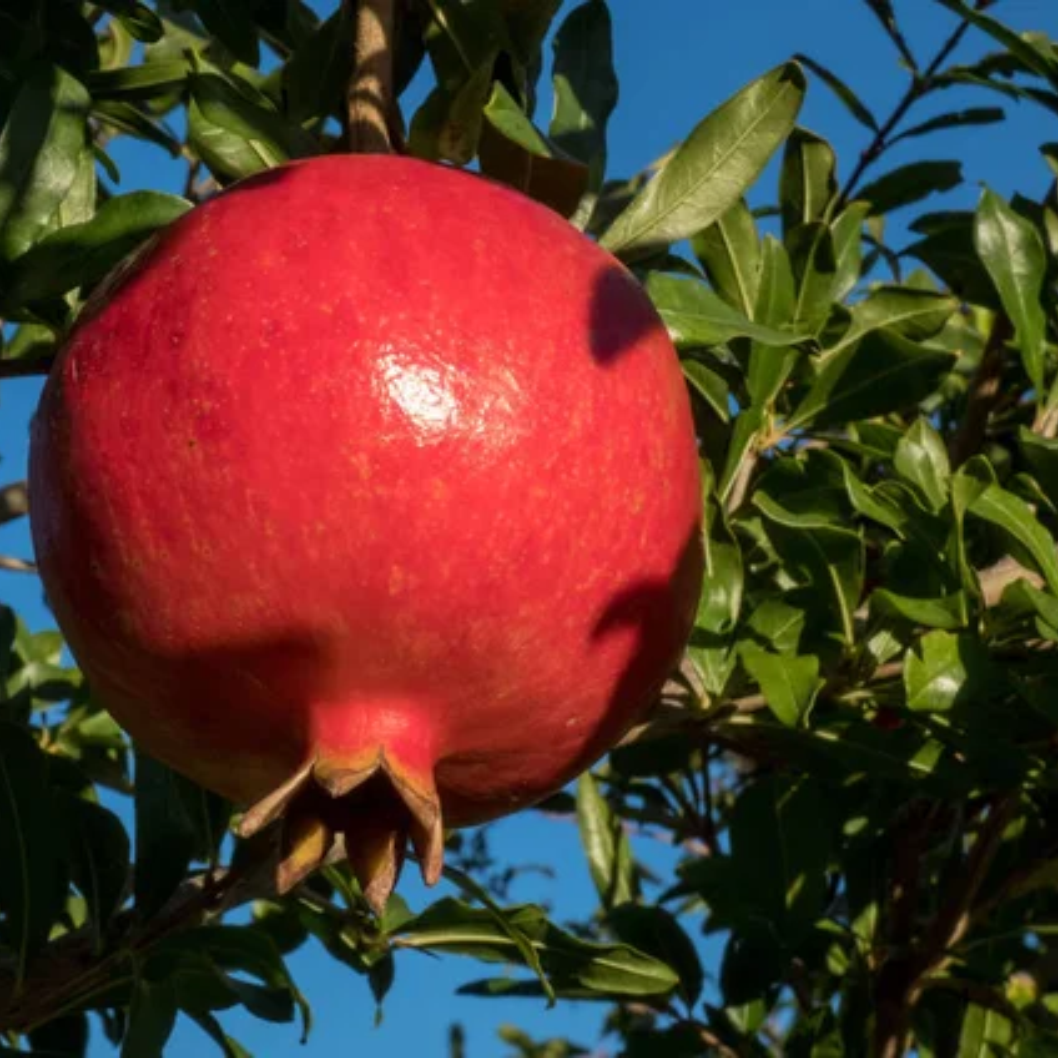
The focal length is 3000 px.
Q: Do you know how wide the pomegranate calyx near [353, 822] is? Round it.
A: about 1 inch
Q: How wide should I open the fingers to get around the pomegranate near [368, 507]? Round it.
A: about 4 inches
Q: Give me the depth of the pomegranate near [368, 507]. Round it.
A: about 15 inches
